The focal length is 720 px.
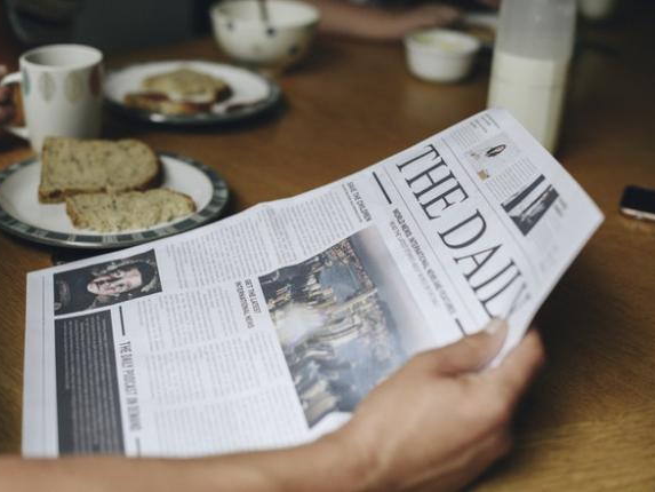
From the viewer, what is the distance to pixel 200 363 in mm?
552

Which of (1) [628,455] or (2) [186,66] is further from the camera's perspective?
(2) [186,66]

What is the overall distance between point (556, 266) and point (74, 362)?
37 centimetres

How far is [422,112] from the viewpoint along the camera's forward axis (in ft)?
3.73

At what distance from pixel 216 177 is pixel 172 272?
209 mm

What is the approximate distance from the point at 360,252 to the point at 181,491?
0.28 metres

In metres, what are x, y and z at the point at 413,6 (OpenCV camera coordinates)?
(0.20, -0.55, 1.66)

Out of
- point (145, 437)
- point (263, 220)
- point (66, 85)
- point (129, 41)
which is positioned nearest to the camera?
point (145, 437)

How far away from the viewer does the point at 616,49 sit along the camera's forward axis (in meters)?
1.55

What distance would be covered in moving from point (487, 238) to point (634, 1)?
5.82 ft

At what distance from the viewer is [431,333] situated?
53cm

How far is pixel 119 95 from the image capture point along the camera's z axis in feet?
3.52

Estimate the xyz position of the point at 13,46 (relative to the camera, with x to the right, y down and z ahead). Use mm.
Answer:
(-517, -328, 1173)

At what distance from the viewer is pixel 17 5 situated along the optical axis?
4.09 ft

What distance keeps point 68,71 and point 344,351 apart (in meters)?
0.54

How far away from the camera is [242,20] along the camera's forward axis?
1330mm

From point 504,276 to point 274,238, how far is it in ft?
0.80

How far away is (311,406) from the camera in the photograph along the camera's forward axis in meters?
0.51

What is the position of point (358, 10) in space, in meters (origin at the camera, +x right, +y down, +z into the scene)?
(0.06, -0.48, 1.48)

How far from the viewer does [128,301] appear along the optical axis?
0.62m

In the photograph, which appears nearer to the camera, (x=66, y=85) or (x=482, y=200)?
(x=482, y=200)

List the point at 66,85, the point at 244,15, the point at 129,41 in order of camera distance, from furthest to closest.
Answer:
the point at 129,41, the point at 244,15, the point at 66,85

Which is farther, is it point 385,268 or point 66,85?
point 66,85
